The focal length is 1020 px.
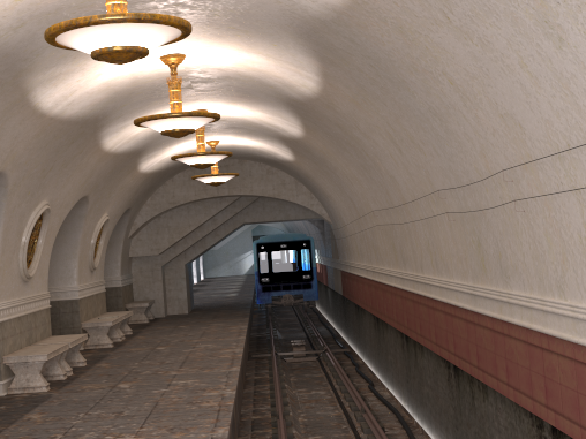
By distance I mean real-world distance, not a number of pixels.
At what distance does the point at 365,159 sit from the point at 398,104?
4396 mm

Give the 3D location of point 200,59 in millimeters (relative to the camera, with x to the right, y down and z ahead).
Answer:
(-1099, -1898, 12029)

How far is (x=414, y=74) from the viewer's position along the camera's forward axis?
8.30 meters

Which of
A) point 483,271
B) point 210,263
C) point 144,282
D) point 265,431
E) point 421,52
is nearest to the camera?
point 421,52

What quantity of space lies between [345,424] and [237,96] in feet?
17.8

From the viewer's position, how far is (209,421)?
10437 millimetres

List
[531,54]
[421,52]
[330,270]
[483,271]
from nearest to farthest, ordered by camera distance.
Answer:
[531,54] → [421,52] → [483,271] → [330,270]

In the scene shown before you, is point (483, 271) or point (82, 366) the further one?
point (82, 366)

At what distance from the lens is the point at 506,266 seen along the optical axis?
335 inches

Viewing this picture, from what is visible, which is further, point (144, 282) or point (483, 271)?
point (144, 282)

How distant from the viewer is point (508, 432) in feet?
31.3

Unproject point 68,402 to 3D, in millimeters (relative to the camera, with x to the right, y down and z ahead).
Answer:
(-2740, 2242, 12362)

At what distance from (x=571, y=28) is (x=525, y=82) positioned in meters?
1.10

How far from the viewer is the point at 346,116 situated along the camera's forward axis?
1248 cm

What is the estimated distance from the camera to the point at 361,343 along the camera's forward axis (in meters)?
23.7

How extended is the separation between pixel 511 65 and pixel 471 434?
609 centimetres

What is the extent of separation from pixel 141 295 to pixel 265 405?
10.4 metres

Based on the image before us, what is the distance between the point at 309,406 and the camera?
59.8 feet

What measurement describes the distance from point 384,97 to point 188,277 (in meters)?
20.3

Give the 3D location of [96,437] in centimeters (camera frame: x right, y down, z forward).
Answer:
(-191, 212, 988)

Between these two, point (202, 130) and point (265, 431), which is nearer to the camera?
point (265, 431)

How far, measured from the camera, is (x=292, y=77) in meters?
12.0

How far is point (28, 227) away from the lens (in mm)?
14528
